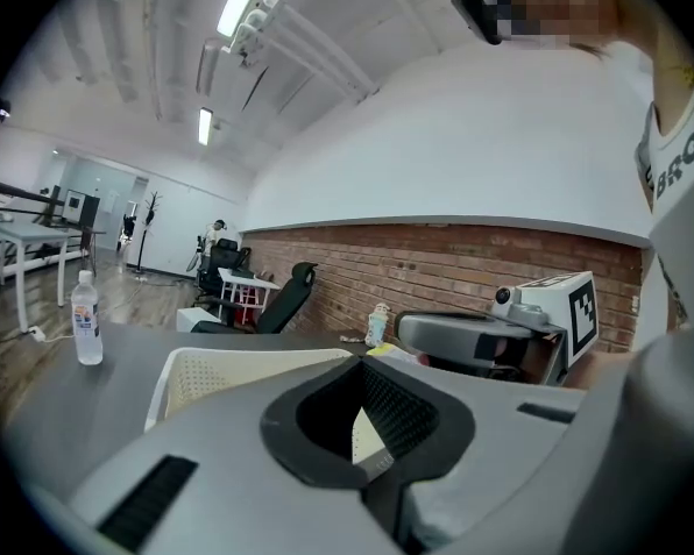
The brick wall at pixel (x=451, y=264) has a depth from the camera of 0.751m.
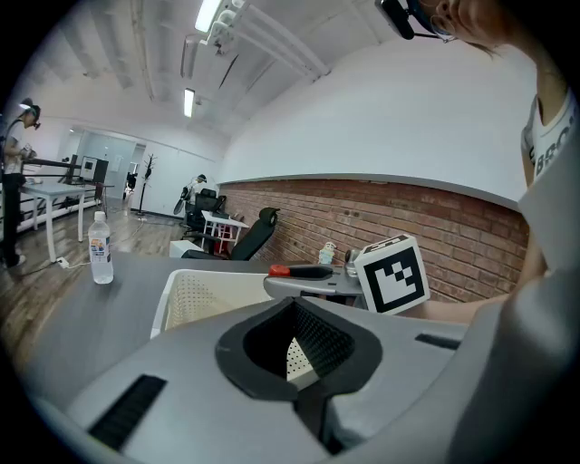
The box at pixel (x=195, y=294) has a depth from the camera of 0.261m.
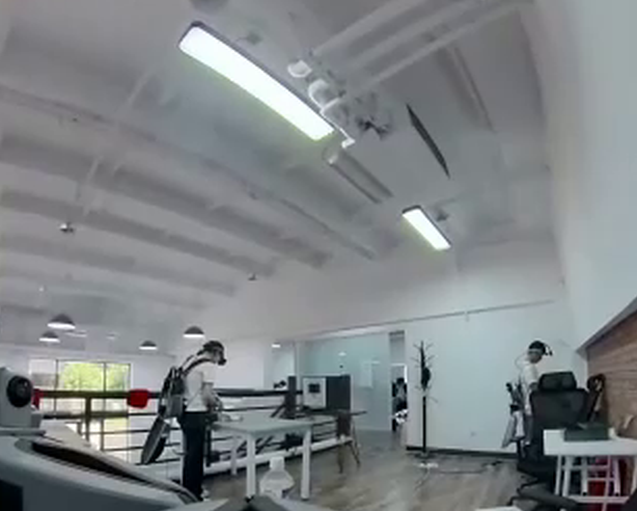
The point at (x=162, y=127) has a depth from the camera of 2.807m.
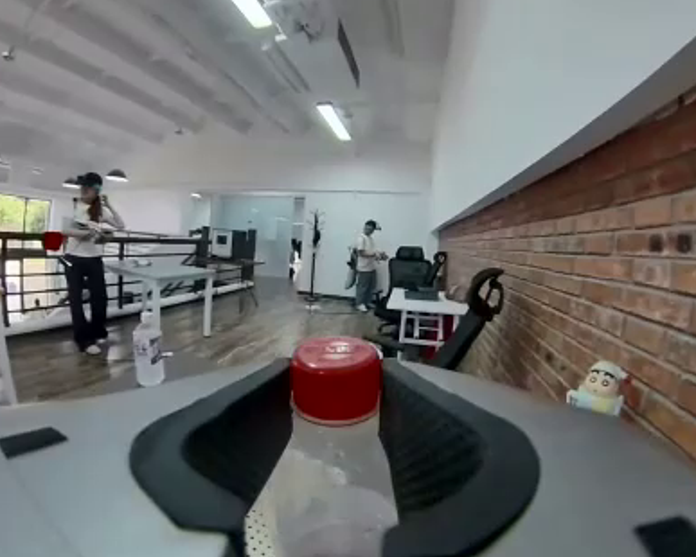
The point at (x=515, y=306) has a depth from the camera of 1.116m.
